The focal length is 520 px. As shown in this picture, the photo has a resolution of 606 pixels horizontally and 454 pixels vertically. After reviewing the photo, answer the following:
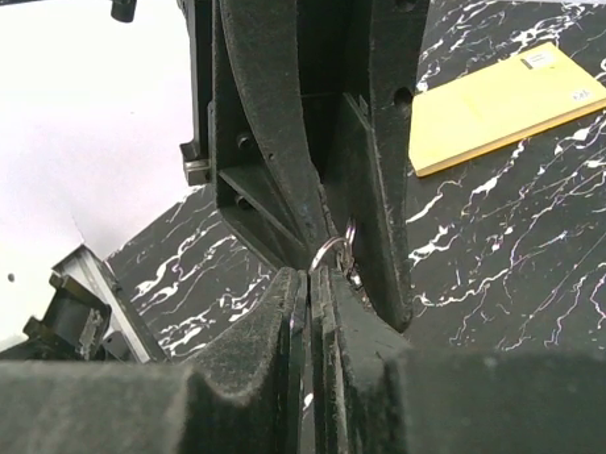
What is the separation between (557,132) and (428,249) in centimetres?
19.3

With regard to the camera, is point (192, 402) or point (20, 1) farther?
point (20, 1)

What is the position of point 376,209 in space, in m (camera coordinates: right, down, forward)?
(0.024, -0.006, 0.170)

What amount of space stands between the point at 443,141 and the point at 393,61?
433mm

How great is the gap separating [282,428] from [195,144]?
147 millimetres

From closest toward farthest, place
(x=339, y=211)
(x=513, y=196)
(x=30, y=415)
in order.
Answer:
(x=30, y=415), (x=339, y=211), (x=513, y=196)

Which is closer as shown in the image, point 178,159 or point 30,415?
point 30,415

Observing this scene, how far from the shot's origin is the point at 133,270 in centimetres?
68.0

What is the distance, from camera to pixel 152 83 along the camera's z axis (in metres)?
0.72

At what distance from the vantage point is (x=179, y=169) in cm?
79.3

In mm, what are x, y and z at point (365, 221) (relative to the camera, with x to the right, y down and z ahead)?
(21, -2, 177)

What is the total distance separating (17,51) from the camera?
2.061 feet

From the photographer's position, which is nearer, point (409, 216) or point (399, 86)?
point (399, 86)

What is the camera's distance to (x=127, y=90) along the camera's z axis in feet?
2.32

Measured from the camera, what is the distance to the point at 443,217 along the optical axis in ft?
1.67

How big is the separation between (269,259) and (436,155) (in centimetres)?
41.2

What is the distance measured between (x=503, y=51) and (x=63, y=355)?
2.061 ft

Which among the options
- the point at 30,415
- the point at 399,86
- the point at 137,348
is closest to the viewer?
the point at 30,415

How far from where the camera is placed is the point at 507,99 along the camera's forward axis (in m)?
0.58

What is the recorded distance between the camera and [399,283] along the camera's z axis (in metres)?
0.17

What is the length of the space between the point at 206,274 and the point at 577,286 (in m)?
0.39

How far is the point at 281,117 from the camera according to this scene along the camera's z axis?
0.16 m

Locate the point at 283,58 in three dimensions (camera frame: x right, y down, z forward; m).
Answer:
(-0.006, -0.050, 0.151)
